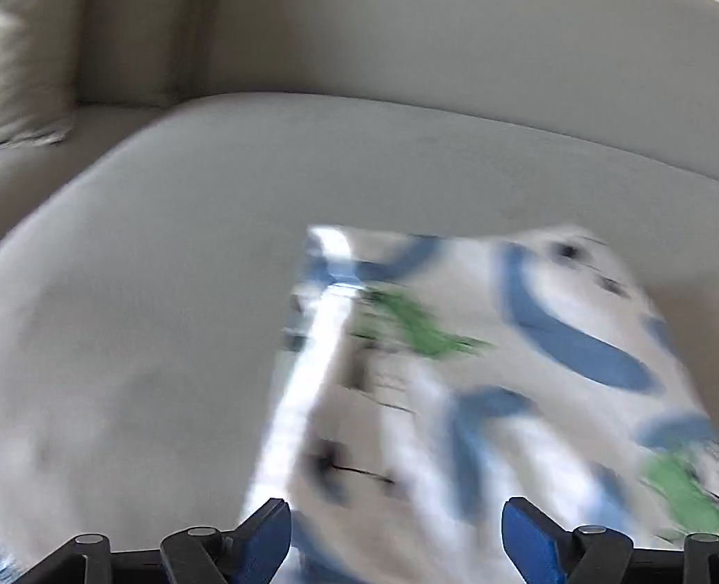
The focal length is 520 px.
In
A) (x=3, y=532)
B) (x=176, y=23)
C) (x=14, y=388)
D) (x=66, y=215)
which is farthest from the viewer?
(x=176, y=23)

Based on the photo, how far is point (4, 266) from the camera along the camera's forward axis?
0.380 m

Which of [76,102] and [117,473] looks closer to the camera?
[117,473]

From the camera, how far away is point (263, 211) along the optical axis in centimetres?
42.8

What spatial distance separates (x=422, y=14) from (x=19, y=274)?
1.727 ft

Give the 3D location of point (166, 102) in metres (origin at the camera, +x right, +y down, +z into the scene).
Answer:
(-0.281, -0.285, 0.682)

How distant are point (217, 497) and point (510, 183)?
0.388 meters

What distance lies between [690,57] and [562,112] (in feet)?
0.633

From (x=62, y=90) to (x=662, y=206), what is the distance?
30.39 inches

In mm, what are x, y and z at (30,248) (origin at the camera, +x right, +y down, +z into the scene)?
(-299, -52, 400)

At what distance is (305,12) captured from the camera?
608mm

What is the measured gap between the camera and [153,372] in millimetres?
297

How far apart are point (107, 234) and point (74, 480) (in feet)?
0.777

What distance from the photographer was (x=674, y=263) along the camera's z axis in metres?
0.405

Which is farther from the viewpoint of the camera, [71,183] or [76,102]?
[76,102]

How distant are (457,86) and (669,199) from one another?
0.286m

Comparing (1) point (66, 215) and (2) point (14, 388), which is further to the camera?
(1) point (66, 215)

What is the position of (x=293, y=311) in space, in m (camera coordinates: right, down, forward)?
(-0.043, 0.013, 0.337)

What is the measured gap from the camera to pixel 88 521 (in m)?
0.220

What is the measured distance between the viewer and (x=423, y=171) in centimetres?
48.9

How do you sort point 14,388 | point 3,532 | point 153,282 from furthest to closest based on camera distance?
1. point 153,282
2. point 14,388
3. point 3,532

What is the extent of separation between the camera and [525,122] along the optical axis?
1.950 ft

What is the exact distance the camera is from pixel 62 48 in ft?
1.883
